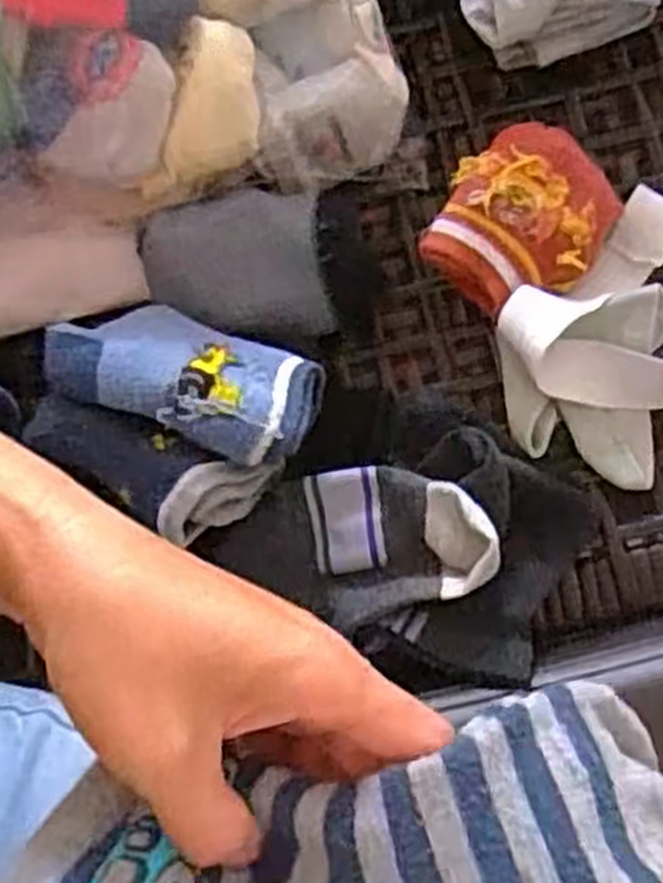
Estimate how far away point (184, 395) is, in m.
0.432
